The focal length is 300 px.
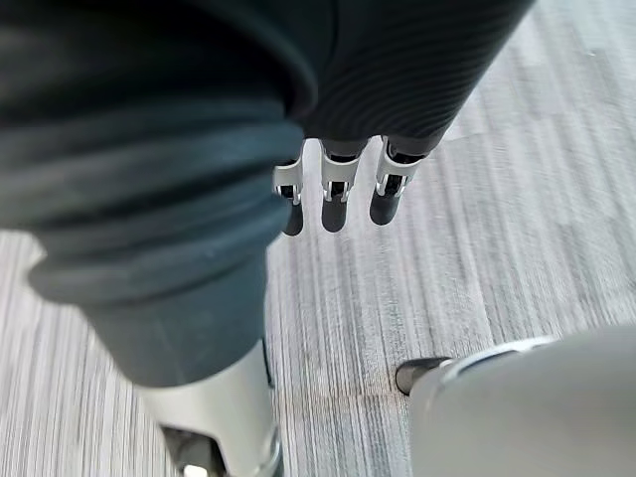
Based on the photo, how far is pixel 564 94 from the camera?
55.3 centimetres

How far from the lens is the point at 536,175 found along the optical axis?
542 millimetres

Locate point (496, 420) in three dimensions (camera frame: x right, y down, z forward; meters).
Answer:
(0.100, 0.091, 0.161)

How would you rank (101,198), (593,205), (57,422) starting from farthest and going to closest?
(57,422)
(593,205)
(101,198)

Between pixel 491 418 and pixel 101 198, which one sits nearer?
pixel 101 198

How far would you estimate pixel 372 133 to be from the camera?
3.38 inches

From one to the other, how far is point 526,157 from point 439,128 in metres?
0.596

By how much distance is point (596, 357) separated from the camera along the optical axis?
0.131 meters

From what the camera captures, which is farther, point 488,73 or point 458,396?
point 488,73

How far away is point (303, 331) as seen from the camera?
24.09 inches

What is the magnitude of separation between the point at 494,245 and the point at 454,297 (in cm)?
11.6

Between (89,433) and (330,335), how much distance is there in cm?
65.1

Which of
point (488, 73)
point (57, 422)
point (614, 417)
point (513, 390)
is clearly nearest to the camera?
point (614, 417)

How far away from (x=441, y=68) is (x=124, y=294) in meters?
0.076

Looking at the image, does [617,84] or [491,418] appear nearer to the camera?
[491,418]

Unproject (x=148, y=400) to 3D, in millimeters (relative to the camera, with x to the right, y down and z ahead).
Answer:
(-33, 30, 61)

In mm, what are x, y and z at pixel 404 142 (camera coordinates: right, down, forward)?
(34, -38, 107)

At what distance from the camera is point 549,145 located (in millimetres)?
545

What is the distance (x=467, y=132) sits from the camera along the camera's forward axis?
596 millimetres

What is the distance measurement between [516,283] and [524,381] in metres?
0.436

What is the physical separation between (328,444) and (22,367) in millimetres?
921

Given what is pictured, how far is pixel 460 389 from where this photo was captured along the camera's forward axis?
193mm

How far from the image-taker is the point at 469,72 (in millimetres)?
68
